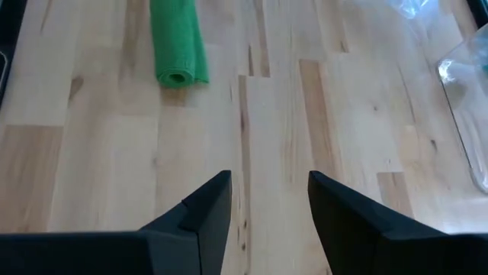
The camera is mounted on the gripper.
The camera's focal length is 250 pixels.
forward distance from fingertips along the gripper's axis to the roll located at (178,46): 18 cm.
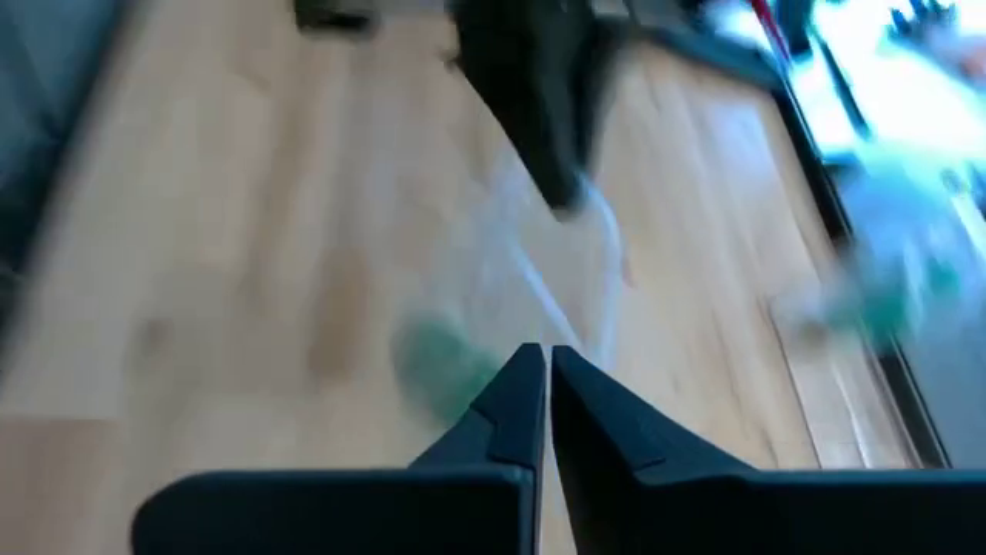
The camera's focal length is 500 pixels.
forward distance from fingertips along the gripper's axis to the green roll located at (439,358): 20 cm.
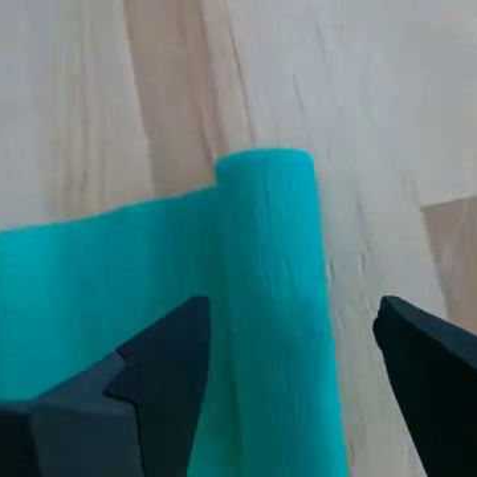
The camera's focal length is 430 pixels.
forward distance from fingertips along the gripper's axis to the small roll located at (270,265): 1 cm.
